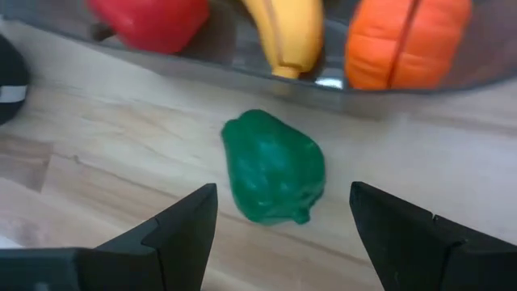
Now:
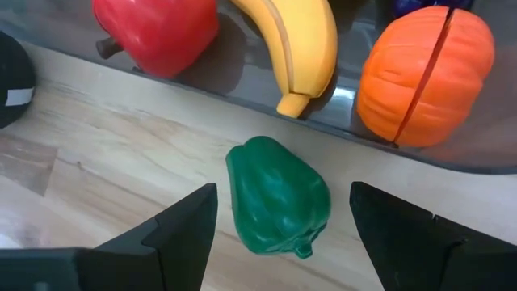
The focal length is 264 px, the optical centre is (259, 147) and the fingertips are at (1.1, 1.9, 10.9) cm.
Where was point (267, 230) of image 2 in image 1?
[265, 195]
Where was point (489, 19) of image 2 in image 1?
out of view
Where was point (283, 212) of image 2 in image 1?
[279, 176]
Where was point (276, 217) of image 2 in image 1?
[273, 183]
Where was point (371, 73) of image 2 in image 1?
[355, 33]
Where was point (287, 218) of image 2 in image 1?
[283, 183]
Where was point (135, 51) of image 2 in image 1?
[128, 33]
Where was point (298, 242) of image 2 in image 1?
[295, 206]
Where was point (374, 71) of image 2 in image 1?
[358, 30]
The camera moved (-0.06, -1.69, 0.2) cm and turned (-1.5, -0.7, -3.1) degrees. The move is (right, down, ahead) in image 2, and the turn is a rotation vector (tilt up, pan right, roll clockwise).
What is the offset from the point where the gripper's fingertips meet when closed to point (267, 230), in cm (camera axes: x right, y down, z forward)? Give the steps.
In image 1: (265, 195)
Lens distortion: small
Corrected for the turn = (265, 195) rotated by (1.5, 0.7, 3.1) degrees = (266, 188)
Shift in y = 188 - 230 = -42 px
Pixels from centre = 188 - 147 = 41 px
Depth = (focal length * move down - pixels from centre * move ahead) / shift = (264 * (-1.69) - 41 * 0.2) / (-42) = (-446.16 - 8.2) / (-42) = -454.36 / (-42) = 10.8 cm
Right of the camera = (x - centre x) * depth / focal length = (267 - 259) * 10.8 / 264 = 0.3 cm
Down from the camera = (y - centre y) * depth / focal length = (230 - 147) * 10.8 / 264 = 3.4 cm
From the fingertips = (right, down, depth) - fingertips = (0.3, 3.4, 10.8) - (1.1, 1.9, 10.9) = (-0.8, 1.5, -0.1) cm
Is that point where the fingertips would close? maybe
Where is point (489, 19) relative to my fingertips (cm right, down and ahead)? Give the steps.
In image 1: out of view, so can't triangulate
Depth ~ 12.4 cm
Right of the camera ~ 11.0 cm
Down from the camera ~ -6.1 cm
From the fingertips = (right, down, depth) - fingertips = (11.0, -6.1, 12.4) - (1.1, 1.9, 10.9) = (9.9, -8.0, 1.5) cm
Is that point where the fingertips would close? no
